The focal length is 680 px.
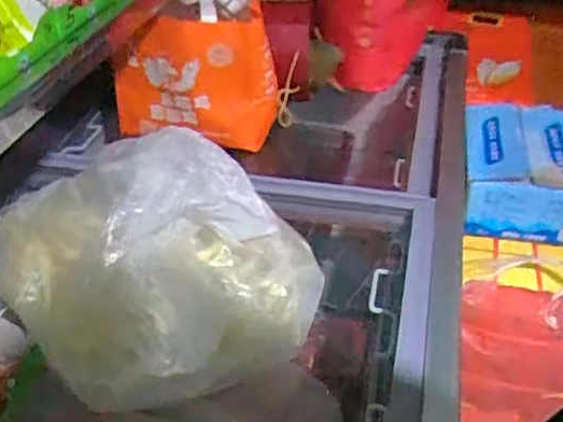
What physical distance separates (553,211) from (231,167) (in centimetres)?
72.7

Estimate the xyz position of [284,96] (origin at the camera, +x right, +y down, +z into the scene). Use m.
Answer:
(0.006, -0.212, 1.257)

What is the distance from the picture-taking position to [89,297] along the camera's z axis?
2.219 ft

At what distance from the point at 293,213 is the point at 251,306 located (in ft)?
1.12

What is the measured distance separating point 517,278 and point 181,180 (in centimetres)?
76.0

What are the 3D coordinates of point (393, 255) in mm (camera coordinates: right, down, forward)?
(178, 71, 1076)

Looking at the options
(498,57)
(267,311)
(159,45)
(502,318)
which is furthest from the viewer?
(498,57)

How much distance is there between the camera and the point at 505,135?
1417 millimetres

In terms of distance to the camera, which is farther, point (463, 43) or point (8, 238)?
point (463, 43)

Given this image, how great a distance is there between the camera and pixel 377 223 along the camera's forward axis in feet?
3.39

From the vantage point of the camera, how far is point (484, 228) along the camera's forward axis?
4.296 feet

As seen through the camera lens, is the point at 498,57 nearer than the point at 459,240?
No

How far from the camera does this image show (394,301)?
112.9 centimetres

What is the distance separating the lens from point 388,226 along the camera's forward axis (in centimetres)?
103.0

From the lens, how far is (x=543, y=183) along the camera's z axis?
1269mm

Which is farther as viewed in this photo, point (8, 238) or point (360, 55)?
point (360, 55)

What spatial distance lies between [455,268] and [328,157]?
0.48 metres

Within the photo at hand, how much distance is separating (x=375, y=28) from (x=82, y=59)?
615 millimetres

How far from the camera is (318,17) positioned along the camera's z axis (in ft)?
4.19

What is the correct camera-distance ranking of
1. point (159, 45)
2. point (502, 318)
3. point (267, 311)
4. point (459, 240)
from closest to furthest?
point (267, 311) → point (159, 45) → point (502, 318) → point (459, 240)

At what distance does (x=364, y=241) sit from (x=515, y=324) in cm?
33.7

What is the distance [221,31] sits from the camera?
40.29 inches

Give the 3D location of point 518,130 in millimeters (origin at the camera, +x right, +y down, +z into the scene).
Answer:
(496, -168, 1418)
